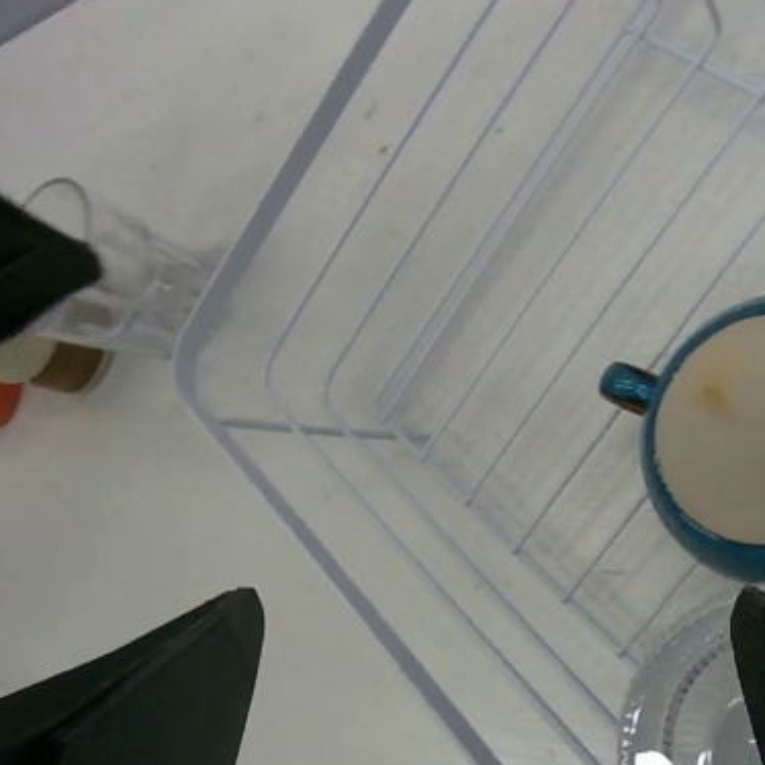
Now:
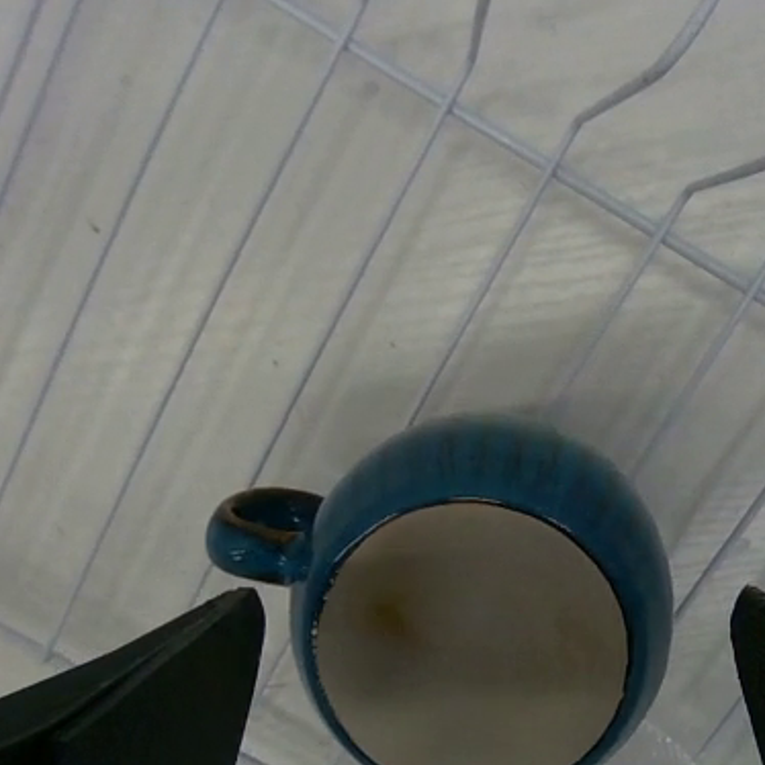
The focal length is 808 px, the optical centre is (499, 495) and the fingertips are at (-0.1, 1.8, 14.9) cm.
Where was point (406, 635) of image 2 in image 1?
[721, 409]
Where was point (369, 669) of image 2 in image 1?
[691, 431]
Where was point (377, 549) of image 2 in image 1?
[712, 347]
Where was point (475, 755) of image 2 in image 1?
[756, 507]
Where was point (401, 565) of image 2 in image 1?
[728, 356]
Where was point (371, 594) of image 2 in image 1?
[703, 378]
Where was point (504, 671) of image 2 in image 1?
out of view
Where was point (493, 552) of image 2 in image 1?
out of view
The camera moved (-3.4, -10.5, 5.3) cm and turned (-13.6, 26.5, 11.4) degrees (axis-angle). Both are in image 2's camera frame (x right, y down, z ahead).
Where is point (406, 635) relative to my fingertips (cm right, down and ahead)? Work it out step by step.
In image 1: (721, 409)
Lens distortion: small
Without the rotation = (721, 409) rotated by (13.6, -26.5, -11.4) degrees = (299, 200)
Shift in y = 200 - 635 = -435 px
Pixels from centre = 200 - 495 = -295 px
Depth = (focal length × move down - pixels from centre × move ahead) / shift = (808 × (-10.5) - (-295) × 5.3) / (-435) = (-8484 - (-1563.5)) / (-435) = -6920.5 / (-435) = 15.9 cm
Right of the camera = (x - centre x) × depth / focal length = (406 - 499) × 15.9 / 808 = -1.8 cm
Down from the camera = (y - centre y) × depth / focal length = (635 - 495) × 15.9 / 808 = 2.8 cm
Offset = (right, down, depth) - fingertips = (-1.8, 2.8, 15.9) - (-0.1, 1.8, 14.9) = (-1.7, 1.0, 1.0) cm
Between the fingers? maybe
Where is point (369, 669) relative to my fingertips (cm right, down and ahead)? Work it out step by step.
In image 1: (691, 431)
Lens distortion: small
Without the rotation = (691, 431) rotated by (13.6, -26.5, -11.4) degrees = (273, 227)
Shift in y = 227 - 669 = -442 px
Pixels from centre = 227 - 495 = -268 px
Depth = (focal length × move down - pixels from centre × move ahead) / shift = (808 × (-10.5) - (-268) × 5.3) / (-442) = (-8484 - (-1420.4)) / (-442) = -7063.6 / (-442) = 16.0 cm
Right of the camera = (x - centre x) × depth / focal length = (369 - 499) × 16.0 / 808 = -2.6 cm
Down from the camera = (y - centre y) × depth / focal length = (669 - 495) × 16.0 / 808 = 3.4 cm
Offset = (right, down, depth) - fingertips = (-2.6, 3.4, 16.0) - (-0.1, 1.8, 14.9) = (-2.5, 1.6, 1.1) cm
Between the fingers? no
